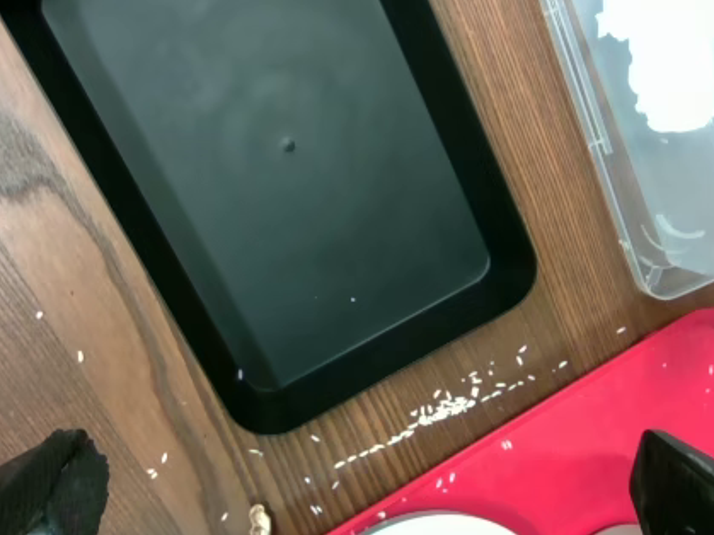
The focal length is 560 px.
### Does the black tray at pixel <249, 74> sit on the left-hand side of the gripper in this picture?
yep

### What's the remaining forward stroke to the red tray at pixel <541, 477>? Give it in inches. Answer in a sentence.
The red tray at pixel <541, 477> is 7.9 inches ahead.

### With respect to the gripper, is the red tray at pixel <541, 477> located on the left or on the right? Tell me briefly.
The red tray at pixel <541, 477>? right.

### how far till the fingertips are even with the black tray at pixel <249, 74>
Give it in inches. Tell me briefly.
9.7 inches in the pointing direction.

